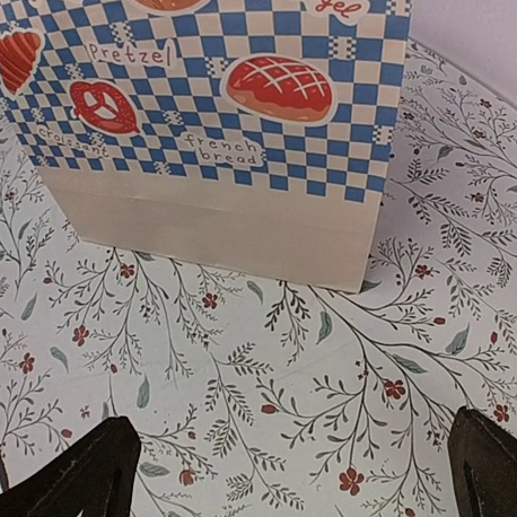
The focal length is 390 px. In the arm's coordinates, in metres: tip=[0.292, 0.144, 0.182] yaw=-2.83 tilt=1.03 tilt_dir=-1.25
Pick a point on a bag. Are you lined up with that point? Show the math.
Bag: at (202, 116)
Going straight down, the gripper lands at: (300, 459)
Error right in the image ~ -0.044 m
Error up in the image ~ 0.161 m
Image right, in the arm's axes = (cos(yaw), sin(yaw)) = (cos(-2.83), sin(-2.83)) = (-0.952, -0.307)
Image up, in the arm's axes = (-sin(yaw), cos(yaw)) = (0.307, -0.952)
Move = error right * image right + error up * image up = -0.044 * (-0.952, -0.307) + 0.161 * (0.307, -0.952) = (0.091, -0.140) m
New position = tip + move = (0.292, 0.144) + (0.091, -0.140) = (0.383, 0.004) m
Distance to move = sqrt(0.091**2 + (-0.140)**2) = 0.167 m
Lined up (within 0.02 m)? 0.167 >= 0.02, so no
